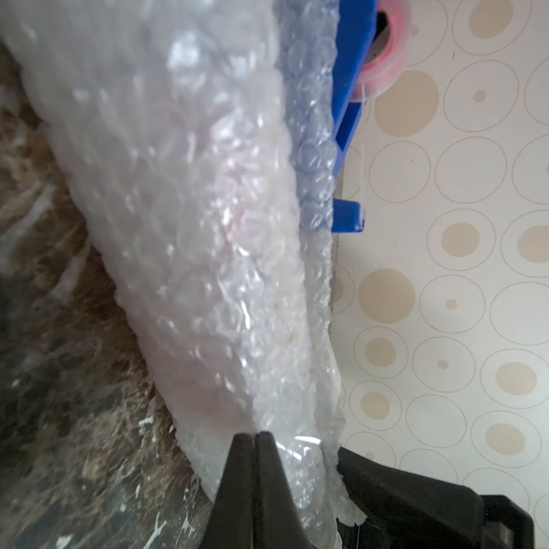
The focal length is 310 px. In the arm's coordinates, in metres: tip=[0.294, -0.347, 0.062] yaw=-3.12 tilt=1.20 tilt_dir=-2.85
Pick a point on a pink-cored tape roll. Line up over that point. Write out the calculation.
Pink-cored tape roll: pixel (382, 71)
Where the gripper would land: (128, 410)
Gap right in the picture ≈ 0.105 m
Gap up in the picture ≈ 0.128 m
Picture right, in the arm's axes = (cos(yaw), sin(yaw)) = (cos(-3.12), sin(-3.12)) = (-1.000, -0.022)
Picture up, in the arm's axes = (-sin(yaw), cos(yaw)) = (0.022, -1.000)
Move = gap right × picture right + gap up × picture up = 0.105 × (-1.000, -0.022) + 0.128 × (0.022, -1.000) = (-0.102, -0.130) m
Target = tip + move = (0.294, -0.347) + (-0.102, -0.130) = (0.192, -0.477) m
Length of the move = √((-0.102)² + (-0.130)²) = 0.165 m
Lined up to begin with (within 0.02 m)? 0.165 ≥ 0.02, so no
